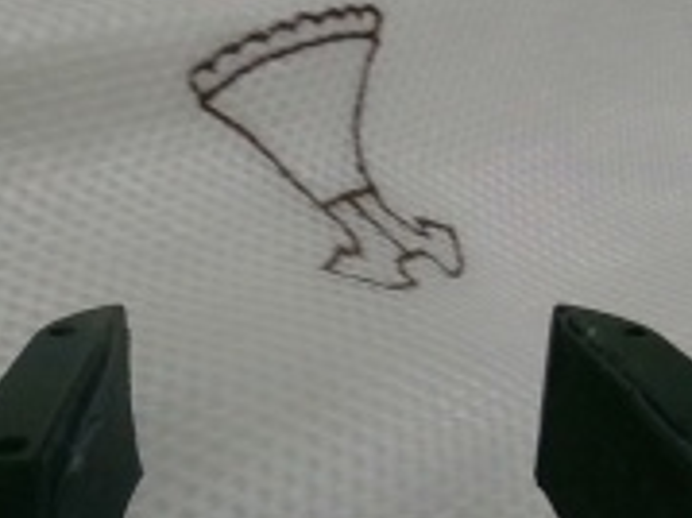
the point at column 311, row 400 distance from viewpoint = 17 centimeters
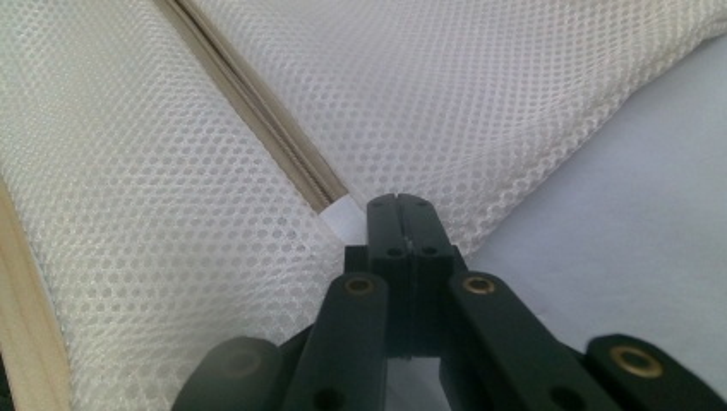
the point at column 74, row 355 distance from viewpoint = 8 centimeters
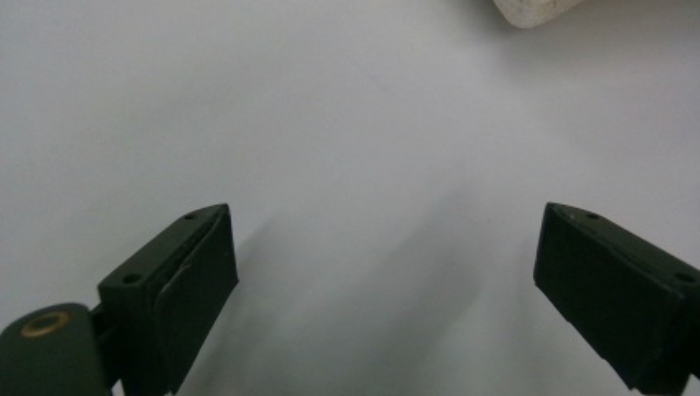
the point at column 664, row 218 distance from viewpoint = 14 centimeters
